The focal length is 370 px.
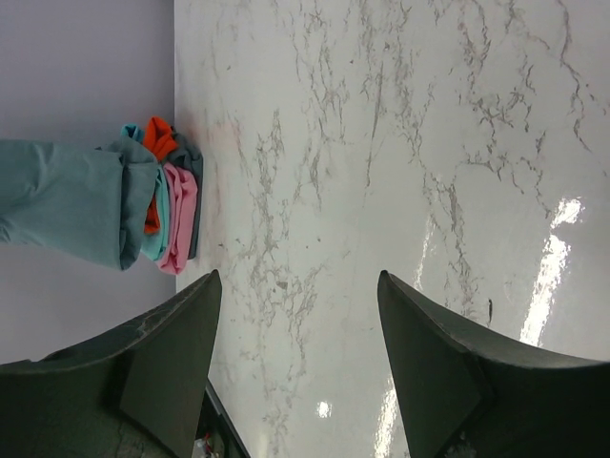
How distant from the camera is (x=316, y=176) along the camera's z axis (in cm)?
33.7

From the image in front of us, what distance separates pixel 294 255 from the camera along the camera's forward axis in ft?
1.260

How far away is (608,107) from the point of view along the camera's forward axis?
6.05 inches

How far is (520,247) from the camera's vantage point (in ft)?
0.618

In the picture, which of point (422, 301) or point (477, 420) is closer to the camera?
point (477, 420)

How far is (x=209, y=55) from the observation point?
0.547m

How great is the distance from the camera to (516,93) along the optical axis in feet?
0.605

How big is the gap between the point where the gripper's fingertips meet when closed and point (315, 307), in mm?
215

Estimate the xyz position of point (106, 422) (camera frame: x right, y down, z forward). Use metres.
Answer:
(-0.034, 0.033, 0.063)

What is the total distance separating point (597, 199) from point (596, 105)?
0.132ft

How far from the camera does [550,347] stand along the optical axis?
18.0 centimetres

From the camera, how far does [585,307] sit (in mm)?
166

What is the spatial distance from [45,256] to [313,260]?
66.8 centimetres

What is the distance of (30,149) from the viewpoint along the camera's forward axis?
52.1 cm

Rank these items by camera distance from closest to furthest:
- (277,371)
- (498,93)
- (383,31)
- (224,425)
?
(498,93) → (383,31) → (277,371) → (224,425)

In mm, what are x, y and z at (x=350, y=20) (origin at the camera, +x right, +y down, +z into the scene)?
(36, -160, 283)

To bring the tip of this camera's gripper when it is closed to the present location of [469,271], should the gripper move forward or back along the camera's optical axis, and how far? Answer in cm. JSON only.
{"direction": "forward", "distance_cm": 6.6}

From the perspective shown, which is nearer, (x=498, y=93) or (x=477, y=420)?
(x=477, y=420)

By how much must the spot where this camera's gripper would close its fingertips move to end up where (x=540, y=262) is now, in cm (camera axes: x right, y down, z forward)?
(11.8, -0.5, 3.2)

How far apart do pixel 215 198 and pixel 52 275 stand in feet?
1.515

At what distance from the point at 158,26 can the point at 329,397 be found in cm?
74.6

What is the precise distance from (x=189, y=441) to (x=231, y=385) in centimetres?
51.6

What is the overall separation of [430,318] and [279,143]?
0.322 m

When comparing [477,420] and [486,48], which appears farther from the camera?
[486,48]

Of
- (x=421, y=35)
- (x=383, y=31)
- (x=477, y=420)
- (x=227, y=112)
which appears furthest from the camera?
(x=227, y=112)

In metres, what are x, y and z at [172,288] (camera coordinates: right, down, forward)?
(-0.323, 0.145, 0.922)

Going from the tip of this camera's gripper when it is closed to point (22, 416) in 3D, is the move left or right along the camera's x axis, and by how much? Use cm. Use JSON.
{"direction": "left", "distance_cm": 3.6}
